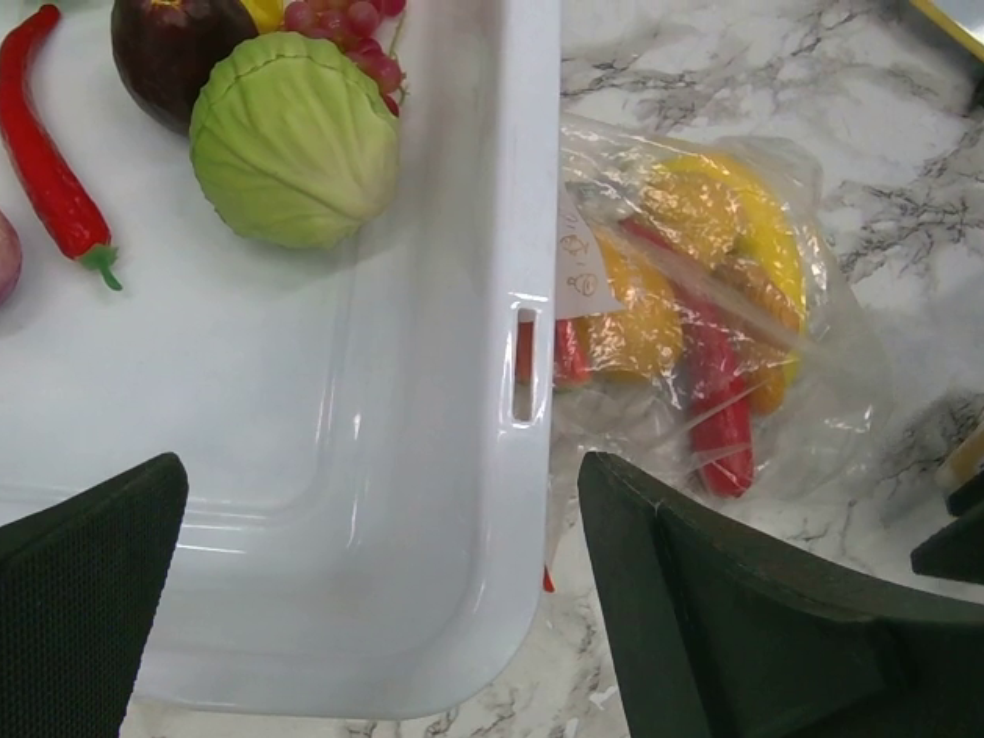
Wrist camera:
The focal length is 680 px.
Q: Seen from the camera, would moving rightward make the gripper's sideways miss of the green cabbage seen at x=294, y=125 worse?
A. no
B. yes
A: B
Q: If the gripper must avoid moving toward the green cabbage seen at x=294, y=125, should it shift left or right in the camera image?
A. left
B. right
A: B
